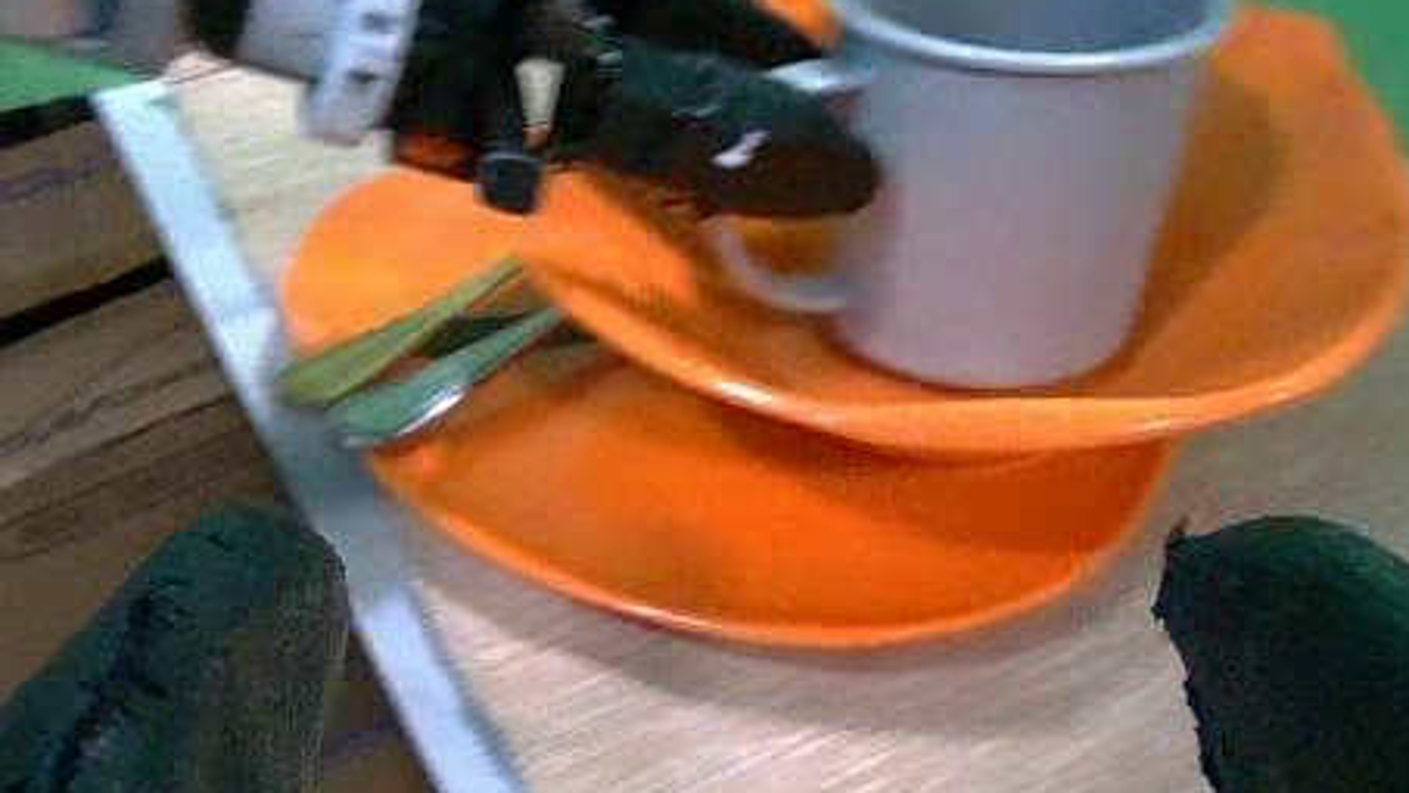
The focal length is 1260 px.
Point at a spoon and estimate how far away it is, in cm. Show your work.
Pixel: (384, 412)
Opposite edges: (337, 434), (524, 350)
Apparent span = √((524 - 337)² + (434 - 350)²) = 205 px
Actual span ≈ 5.0 cm
Distance from the camera = focal length · actual span / apparent span = 1260 · 5.0 / 205 = 30.7 cm
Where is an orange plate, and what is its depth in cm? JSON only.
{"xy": [660, 505], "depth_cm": 27.6}
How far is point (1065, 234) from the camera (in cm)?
25.8
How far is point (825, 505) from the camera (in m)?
0.27
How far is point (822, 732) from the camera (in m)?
0.24
